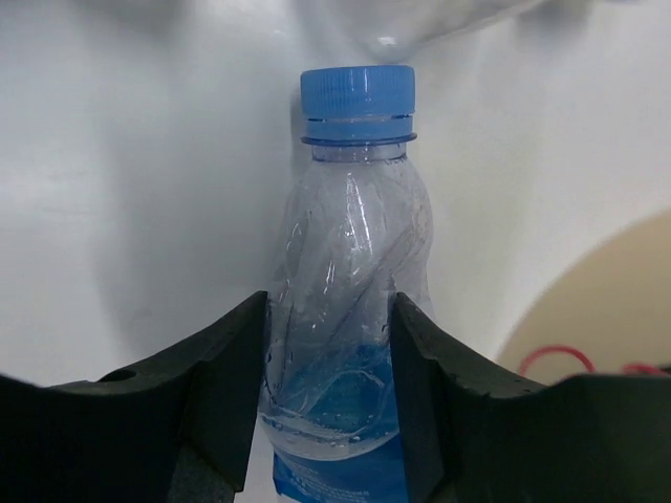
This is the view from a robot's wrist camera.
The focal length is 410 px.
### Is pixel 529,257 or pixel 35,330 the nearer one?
pixel 35,330

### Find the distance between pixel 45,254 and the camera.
approximately 13.4 cm

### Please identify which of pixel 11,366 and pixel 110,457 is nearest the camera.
pixel 110,457

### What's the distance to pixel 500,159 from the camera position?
approximately 16.0 cm

